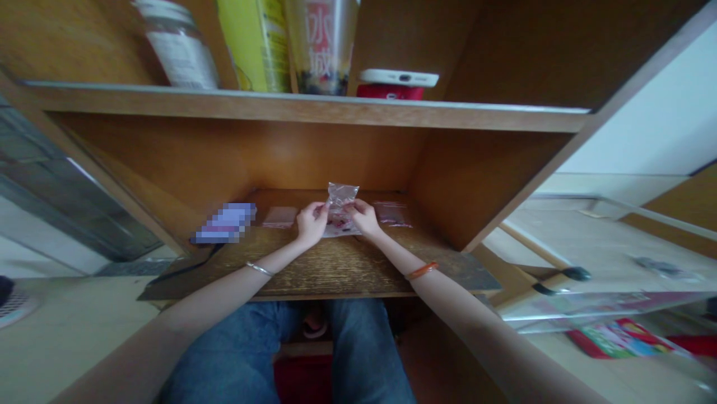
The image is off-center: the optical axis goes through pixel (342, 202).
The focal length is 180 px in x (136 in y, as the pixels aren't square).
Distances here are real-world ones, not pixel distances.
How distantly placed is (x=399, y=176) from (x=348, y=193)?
0.300 meters

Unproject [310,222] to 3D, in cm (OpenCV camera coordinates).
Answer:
(-6.4, 5.2, 35.9)

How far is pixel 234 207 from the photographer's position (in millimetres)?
432

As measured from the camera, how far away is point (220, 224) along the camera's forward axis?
0.401m

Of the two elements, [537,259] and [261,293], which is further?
[537,259]

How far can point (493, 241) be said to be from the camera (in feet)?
1.801

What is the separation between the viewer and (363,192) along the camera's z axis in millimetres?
637

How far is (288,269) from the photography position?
335 mm

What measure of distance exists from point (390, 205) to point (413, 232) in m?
0.122

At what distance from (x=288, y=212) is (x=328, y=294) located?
0.990 feet

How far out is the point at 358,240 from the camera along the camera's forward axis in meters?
0.416

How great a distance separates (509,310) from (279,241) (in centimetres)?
75.7

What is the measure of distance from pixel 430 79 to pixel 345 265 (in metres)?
0.378

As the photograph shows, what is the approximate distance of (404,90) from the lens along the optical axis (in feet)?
0.742

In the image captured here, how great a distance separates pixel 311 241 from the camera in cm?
34.9

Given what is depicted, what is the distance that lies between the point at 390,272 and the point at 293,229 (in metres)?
0.248

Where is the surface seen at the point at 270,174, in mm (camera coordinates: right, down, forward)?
(-253, -136, 634)

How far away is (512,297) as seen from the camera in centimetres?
53.7

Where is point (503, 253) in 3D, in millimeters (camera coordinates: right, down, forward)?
(449, 186, 499)
